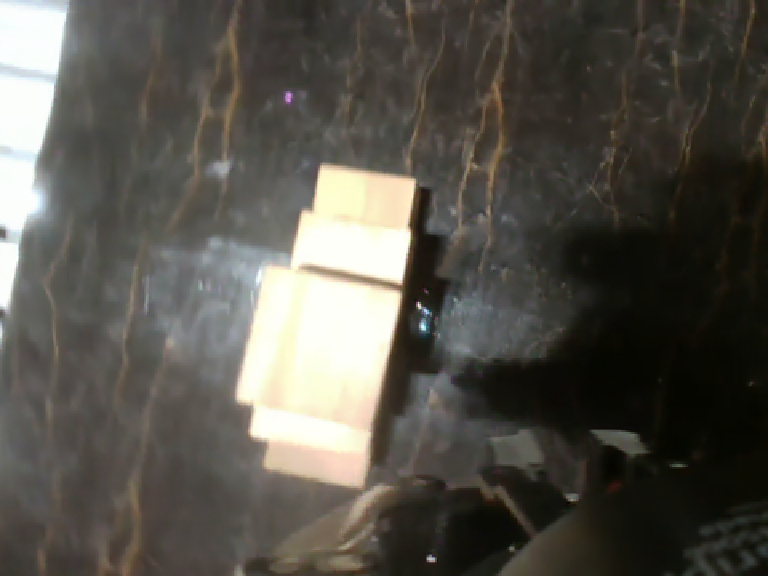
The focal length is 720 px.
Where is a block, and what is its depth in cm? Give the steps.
Pixel: (349, 247)
Endpoints: (297, 237), (408, 257)
Size in the image = sqrt((408 - 297)^2 + (257 - 237)^2) = 113 px
True size ≈ 4.7 cm
Depth = focal length * true size / size in the image = 720 * 4.7 / 113 = 29.9 cm
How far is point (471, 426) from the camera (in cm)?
39.9
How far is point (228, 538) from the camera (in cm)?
39.8
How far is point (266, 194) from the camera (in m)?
0.40
